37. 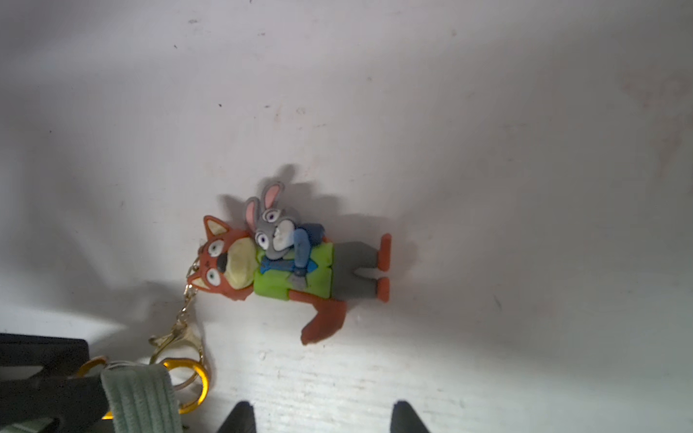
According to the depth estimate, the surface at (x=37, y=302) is 15.5 cm from the camera.
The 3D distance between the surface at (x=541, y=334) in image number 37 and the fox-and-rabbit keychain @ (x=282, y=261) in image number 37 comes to 9.2 cm.
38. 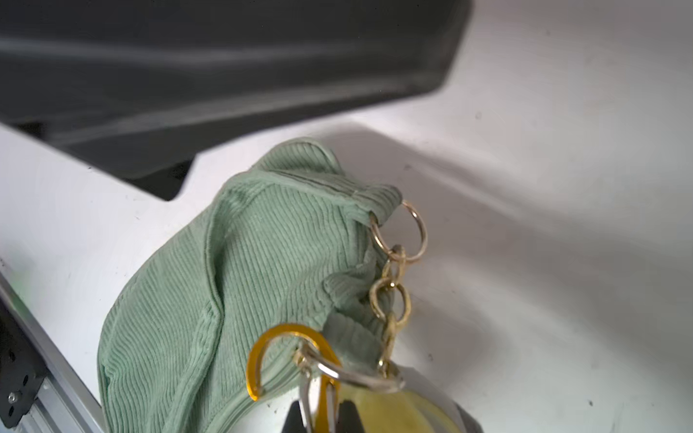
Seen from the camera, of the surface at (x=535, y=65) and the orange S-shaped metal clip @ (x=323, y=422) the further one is the surface at (x=535, y=65).
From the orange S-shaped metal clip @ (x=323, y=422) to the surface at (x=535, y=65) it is 21.1 cm.
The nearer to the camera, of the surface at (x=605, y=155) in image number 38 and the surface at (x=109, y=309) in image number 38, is the surface at (x=605, y=155) in image number 38.
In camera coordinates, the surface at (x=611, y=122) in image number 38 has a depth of 18.7 cm.
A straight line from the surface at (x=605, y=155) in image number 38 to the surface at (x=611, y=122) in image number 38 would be 1.7 cm long.
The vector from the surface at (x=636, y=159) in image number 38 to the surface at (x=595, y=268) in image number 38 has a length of 5.6 cm.
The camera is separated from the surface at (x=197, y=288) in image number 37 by 13.7 cm.
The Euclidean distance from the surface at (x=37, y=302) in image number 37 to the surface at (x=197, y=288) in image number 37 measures 9.7 cm.
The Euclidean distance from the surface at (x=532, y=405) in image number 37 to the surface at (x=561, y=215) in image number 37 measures 6.2 cm.
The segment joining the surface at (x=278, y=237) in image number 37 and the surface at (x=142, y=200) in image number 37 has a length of 7.4 cm.
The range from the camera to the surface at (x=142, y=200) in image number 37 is 14.1 cm.
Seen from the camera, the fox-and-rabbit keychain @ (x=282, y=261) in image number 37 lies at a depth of 11.5 cm.
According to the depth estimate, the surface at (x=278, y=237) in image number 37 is 11.6 cm from the camera.
